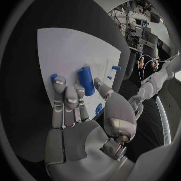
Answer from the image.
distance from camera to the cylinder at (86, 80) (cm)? 12.3
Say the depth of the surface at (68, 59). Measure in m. 0.098
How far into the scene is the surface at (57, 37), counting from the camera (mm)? 64
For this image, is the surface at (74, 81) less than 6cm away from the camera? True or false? false
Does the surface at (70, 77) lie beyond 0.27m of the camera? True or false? false
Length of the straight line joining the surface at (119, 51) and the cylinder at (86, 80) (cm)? 28.1
